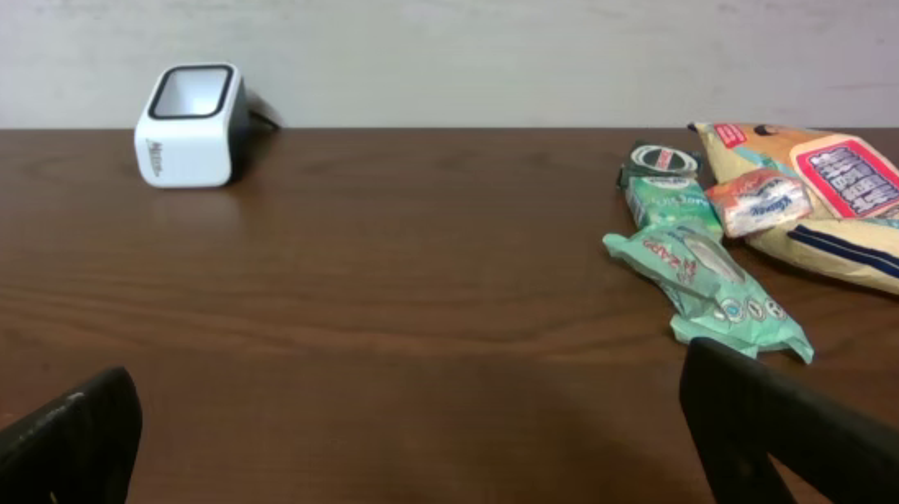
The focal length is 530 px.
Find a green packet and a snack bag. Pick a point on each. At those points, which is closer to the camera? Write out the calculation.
Green packet: at (729, 313), depth ≈ 30.3 cm
Snack bag: at (762, 200), depth ≈ 37.0 cm
Comparison: 30.3 < 37.0
Closer: green packet
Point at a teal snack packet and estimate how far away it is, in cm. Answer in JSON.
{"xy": [667, 200], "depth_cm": 41.4}
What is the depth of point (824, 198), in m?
0.396
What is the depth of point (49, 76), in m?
0.622
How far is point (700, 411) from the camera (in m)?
0.087
